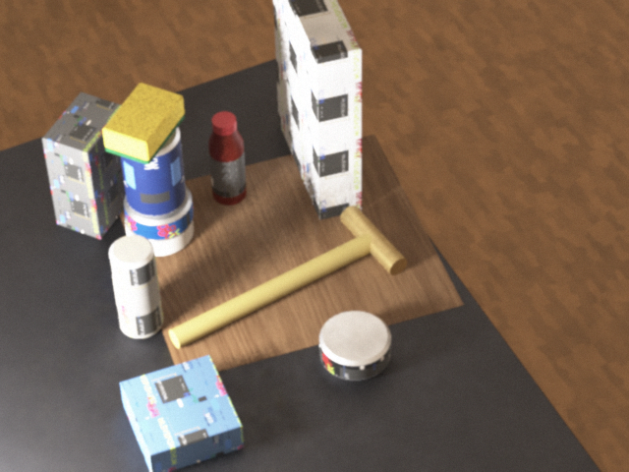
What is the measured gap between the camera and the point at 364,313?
217.5 centimetres

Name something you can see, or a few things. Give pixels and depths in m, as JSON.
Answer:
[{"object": "hammer", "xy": [298, 277], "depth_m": 2.232}]

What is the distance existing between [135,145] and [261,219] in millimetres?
261

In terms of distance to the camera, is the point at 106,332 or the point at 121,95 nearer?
the point at 106,332

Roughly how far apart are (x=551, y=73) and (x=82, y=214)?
1.526 metres

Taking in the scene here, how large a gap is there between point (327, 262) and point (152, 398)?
30.3 centimetres

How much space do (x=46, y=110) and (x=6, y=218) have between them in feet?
4.007

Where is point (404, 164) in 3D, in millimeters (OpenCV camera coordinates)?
(169, -134, 3417)

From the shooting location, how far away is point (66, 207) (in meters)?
2.300

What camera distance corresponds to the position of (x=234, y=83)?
8.244 feet

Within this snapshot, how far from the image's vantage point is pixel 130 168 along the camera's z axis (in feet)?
7.177

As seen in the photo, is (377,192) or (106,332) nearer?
(106,332)

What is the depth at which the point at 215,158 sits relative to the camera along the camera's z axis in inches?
90.33

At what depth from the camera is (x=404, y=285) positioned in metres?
2.251

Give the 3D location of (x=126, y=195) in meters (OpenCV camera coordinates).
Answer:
(-0.233, -0.050, 2.248)

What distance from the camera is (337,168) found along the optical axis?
2271 mm

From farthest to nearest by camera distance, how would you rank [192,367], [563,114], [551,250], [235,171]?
[563,114]
[551,250]
[235,171]
[192,367]

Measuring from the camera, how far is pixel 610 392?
3.038 metres
